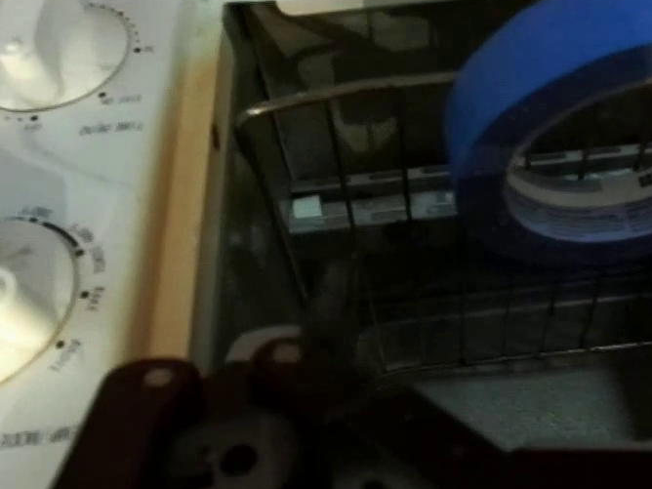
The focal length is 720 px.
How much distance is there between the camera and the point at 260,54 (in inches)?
9.66

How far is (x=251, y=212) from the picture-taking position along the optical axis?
0.710ft

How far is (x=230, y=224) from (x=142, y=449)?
10.2 cm

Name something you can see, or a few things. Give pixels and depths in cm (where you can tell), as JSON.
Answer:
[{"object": "wire rack", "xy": [356, 87]}, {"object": "white toaster oven", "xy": [103, 117], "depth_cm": 18.2}, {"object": "blue masking tape", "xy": [600, 10]}]

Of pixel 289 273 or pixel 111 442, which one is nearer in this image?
pixel 111 442

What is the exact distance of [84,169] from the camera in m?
0.174

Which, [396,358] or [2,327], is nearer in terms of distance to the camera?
[2,327]

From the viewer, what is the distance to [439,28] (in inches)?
9.50

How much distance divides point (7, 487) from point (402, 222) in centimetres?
17.1

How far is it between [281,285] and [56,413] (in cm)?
10.9

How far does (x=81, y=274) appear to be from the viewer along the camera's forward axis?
0.518 feet

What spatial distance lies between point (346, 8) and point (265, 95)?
0.170 ft

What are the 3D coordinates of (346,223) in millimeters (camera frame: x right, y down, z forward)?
(8, -8, 279)

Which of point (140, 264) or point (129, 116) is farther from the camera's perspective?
point (129, 116)

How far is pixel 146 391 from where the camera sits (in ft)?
0.354

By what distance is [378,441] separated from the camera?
8.8 cm

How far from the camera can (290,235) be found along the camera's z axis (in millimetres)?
269

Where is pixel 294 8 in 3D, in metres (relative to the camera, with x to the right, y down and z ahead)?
(-0.010, -0.073, 0.219)
